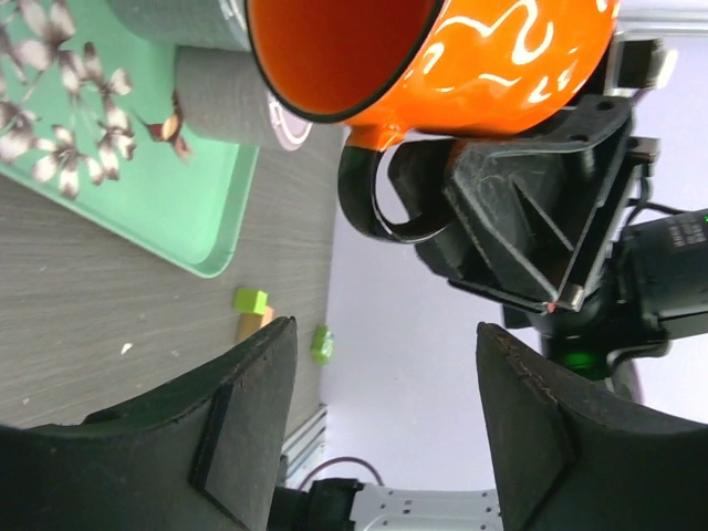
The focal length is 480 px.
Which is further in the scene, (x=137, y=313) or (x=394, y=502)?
(x=394, y=502)

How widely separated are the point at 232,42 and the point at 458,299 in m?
0.61

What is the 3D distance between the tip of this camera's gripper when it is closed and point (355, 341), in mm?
742

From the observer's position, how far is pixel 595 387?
85mm

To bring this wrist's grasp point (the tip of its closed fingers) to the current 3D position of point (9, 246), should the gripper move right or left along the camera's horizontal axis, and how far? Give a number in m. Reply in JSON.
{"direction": "left", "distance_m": 0.198}

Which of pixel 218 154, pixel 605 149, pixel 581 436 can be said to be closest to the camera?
pixel 581 436

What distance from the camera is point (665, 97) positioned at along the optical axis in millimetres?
758

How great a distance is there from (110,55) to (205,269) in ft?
0.61

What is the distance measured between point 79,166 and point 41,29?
0.252 ft

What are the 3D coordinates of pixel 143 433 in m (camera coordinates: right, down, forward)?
(-0.025, 0.020, 0.059)

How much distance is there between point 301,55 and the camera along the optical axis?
0.443 ft

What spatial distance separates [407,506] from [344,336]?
0.39 metres

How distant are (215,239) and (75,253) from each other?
0.16 m

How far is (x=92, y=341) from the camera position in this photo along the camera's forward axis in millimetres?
340

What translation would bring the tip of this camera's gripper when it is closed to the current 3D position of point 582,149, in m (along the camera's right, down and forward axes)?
(0.080, -0.064, 0.032)

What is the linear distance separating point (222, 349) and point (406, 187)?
1.347ft

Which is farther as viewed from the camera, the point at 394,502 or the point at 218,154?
the point at 394,502

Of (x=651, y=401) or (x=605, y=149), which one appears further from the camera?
(x=651, y=401)

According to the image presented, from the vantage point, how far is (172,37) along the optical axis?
0.33 metres

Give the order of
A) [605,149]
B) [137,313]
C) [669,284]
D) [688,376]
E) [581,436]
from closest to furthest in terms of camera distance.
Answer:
[581,436] → [605,149] → [669,284] → [137,313] → [688,376]

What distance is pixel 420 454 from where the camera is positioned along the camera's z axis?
2.820 ft

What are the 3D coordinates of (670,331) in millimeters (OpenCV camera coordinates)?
(189, 39, 268)

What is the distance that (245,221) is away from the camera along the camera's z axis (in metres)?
0.54

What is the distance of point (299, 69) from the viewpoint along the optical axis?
13.4 cm

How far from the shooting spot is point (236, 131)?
0.40m

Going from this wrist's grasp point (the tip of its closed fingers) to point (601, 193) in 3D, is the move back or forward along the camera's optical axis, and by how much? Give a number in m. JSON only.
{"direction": "forward", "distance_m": 0.042}

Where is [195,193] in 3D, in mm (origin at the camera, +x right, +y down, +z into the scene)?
(-139, -64, 436)
